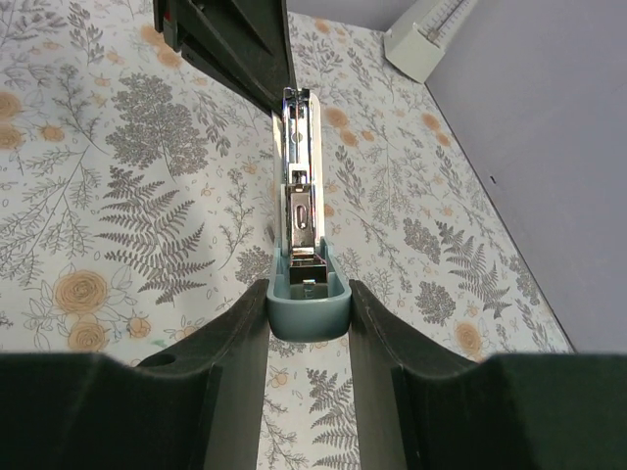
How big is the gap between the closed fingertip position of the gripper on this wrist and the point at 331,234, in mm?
319

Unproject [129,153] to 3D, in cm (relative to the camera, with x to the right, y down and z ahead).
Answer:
(-19.7, -9.2, 40.9)

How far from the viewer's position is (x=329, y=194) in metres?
0.497

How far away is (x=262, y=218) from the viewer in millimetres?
437

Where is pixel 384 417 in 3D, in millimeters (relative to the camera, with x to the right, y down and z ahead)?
(14, 34, 74)

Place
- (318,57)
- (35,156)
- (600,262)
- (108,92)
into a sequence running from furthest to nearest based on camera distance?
(318,57) > (600,262) > (108,92) > (35,156)

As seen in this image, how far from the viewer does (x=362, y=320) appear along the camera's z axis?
0.103 m

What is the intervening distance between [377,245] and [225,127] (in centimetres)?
24.1

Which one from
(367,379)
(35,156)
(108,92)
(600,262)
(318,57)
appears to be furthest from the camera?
(318,57)

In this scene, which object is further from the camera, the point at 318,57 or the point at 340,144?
the point at 318,57

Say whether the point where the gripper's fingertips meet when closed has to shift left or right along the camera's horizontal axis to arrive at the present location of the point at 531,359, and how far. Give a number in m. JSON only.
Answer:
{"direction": "right", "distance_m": 0.021}

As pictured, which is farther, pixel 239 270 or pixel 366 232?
pixel 366 232

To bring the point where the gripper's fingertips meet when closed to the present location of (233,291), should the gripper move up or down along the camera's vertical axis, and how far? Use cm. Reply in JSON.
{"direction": "down", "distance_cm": 3.3}

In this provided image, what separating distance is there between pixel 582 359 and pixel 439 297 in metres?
0.479

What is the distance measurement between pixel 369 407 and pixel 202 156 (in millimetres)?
404

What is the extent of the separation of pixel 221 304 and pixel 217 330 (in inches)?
11.35

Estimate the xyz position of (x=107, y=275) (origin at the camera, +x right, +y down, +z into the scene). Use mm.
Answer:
(-185, 32, 342)

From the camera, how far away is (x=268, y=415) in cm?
34.1

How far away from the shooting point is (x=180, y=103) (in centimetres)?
46.9

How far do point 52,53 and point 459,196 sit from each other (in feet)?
1.884

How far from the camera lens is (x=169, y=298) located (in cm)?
35.4

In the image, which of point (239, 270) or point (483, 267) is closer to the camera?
point (239, 270)

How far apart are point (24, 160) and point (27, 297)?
5.44 inches

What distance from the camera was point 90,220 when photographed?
0.358m

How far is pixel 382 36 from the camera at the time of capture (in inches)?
29.76

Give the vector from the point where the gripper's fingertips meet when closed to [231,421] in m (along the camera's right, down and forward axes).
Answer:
(-0.015, 0.017, -0.074)

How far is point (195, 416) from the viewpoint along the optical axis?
0.177 feet
